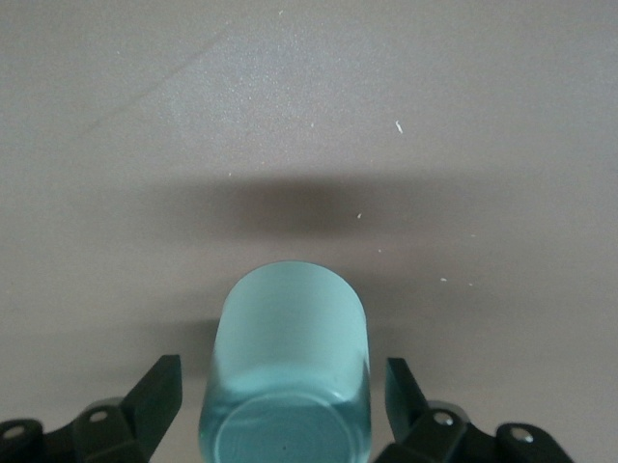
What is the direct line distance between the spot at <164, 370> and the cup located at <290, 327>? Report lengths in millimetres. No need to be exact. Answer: roughly 49 mm
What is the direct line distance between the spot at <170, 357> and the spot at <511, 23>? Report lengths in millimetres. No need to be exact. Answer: roughly 202 mm
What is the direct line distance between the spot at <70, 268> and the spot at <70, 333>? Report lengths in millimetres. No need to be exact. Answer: roughly 35 mm
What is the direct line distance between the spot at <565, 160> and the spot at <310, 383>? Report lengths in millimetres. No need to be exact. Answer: roughly 158 mm
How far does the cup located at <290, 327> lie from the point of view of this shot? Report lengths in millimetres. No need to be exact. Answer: About 137 mm from the camera.
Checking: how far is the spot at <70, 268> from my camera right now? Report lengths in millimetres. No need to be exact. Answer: Around 183 mm.
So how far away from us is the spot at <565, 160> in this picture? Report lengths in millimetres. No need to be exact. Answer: Roughly 176 mm from the viewpoint.
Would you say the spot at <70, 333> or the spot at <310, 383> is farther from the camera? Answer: Farther: the spot at <70, 333>
